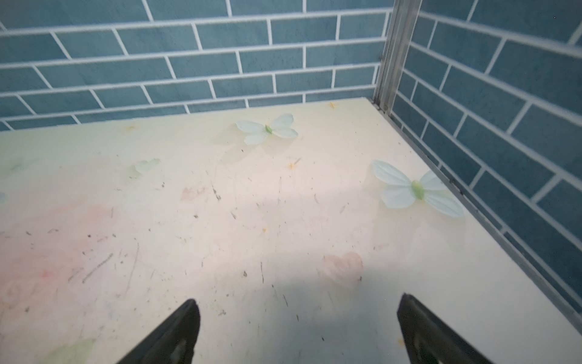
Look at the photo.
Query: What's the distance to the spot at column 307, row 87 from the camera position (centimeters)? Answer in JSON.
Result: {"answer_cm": 43.3}
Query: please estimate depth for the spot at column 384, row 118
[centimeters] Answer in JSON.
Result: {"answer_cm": 37.8}
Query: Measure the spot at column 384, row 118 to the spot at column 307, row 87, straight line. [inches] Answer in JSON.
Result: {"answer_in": 6.7}
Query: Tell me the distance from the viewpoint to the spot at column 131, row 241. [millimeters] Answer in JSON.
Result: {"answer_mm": 209}
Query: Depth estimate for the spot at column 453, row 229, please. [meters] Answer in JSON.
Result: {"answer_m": 0.211}
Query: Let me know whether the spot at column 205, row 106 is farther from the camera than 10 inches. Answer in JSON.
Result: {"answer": true}
